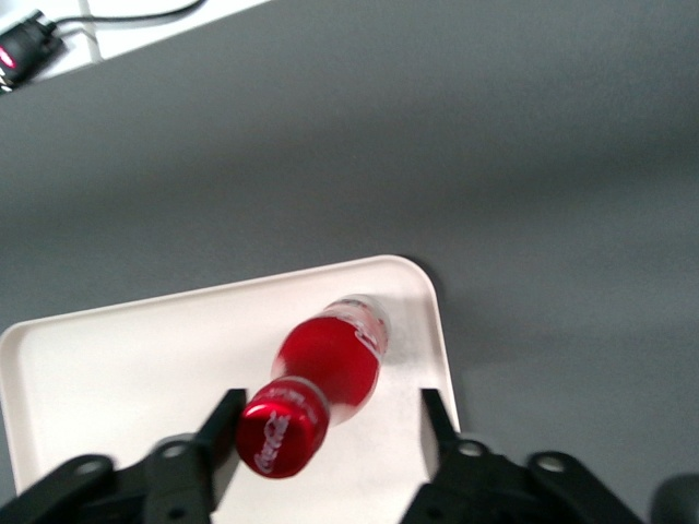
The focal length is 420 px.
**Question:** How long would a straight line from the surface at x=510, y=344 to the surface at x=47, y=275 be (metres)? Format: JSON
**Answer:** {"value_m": 0.370}

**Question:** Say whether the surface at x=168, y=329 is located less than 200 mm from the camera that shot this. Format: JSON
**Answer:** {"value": false}

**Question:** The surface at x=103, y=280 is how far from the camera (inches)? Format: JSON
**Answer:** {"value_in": 13.3}

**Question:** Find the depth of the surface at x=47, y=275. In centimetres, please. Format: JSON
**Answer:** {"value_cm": 34.5}

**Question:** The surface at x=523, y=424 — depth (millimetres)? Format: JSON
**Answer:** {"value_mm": 294}

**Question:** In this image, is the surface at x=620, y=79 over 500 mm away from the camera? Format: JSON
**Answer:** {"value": false}

